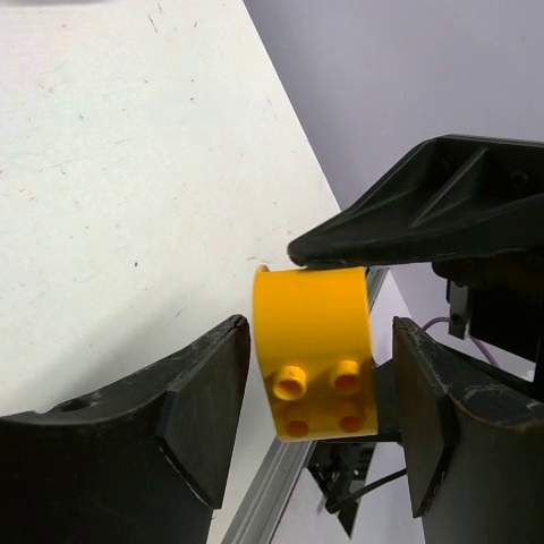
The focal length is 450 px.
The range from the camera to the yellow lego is 0.12 metres.
